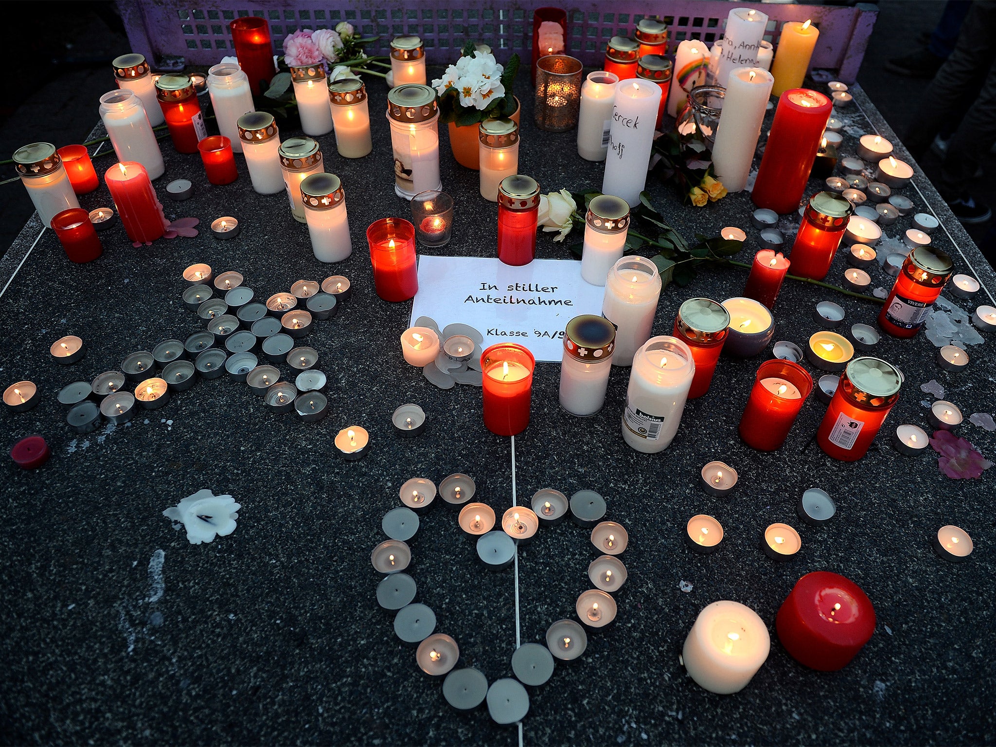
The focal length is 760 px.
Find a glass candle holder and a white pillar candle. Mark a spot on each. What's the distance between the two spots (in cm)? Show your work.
Glass candle holder: pixel (414, 138), depth ≈ 100.8 cm
White pillar candle: pixel (631, 138), depth ≈ 100.2 cm
Difference in the image plane ≈ 28.4 cm
Depth difference = 100.8 - 100.2 = 0.6 cm
Total distance = √(difference in the image plane² + depth difference²) = √(28.4² + 0.6²) = 28.4 cm
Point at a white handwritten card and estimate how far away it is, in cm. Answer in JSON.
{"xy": [507, 299], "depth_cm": 94.4}
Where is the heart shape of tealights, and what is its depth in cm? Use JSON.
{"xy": [496, 559], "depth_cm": 71.2}
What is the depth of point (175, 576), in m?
0.71
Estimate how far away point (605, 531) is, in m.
0.73
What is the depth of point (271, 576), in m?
0.71
